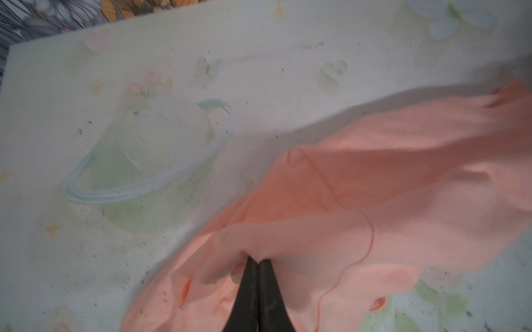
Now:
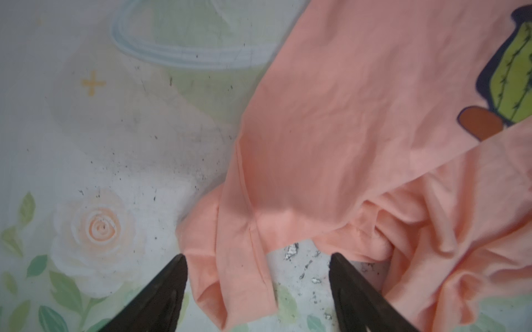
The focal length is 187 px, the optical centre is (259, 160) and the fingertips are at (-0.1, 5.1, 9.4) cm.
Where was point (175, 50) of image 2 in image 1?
[105, 192]
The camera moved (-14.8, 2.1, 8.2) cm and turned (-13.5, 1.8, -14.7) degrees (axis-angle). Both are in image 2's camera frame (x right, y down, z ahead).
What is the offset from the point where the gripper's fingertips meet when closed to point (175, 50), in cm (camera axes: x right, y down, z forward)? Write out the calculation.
In image 1: (105, 192)
Lens distortion: small
Without the rotation = (105, 192) rotated by (13.5, -1.8, 14.7) degrees = (95, 106)
Disparity in x = 95 - 175 = -80 px
Pixels from centre = 95 - 259 = -164 px
Depth = (focal length · move right - pixels from centre · move ahead) / disparity = (187 · (-14.8) - (-164) · 8.2) / (-80) = (-2767.6 - (-1344.8)) / (-80) = -1422.8 / (-80) = 17.8 cm
Right of the camera ≈ -8.0 cm
Down from the camera ≈ -9.7 cm
From the fingertips = (right, down, depth) - fingertips = (-8.0, -9.7, 17.8) - (-0.1, 5.1, 9.4) = (-7.9, -14.8, 8.4) cm
Is that point where the fingertips would close? no
